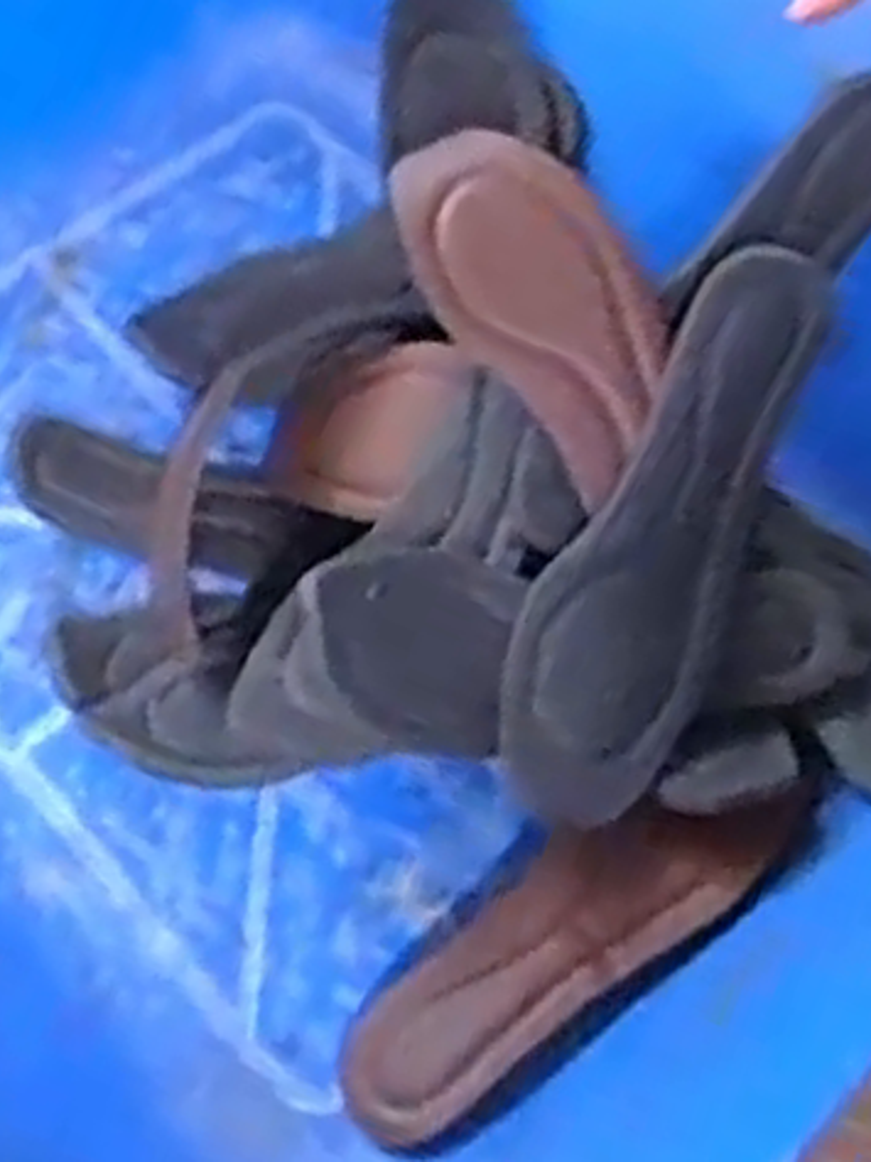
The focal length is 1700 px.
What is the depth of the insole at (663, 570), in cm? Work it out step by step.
Endpoints: (765, 245), (550, 822)
Real size ≈ 22.2 cm
Size in the image = √((765 − 550)² + (822 − 245)²) = 616 px
Distance from the camera = focal length × real size ÷ size in the image = 1700 × 22.2 ÷ 616 = 61.3 cm
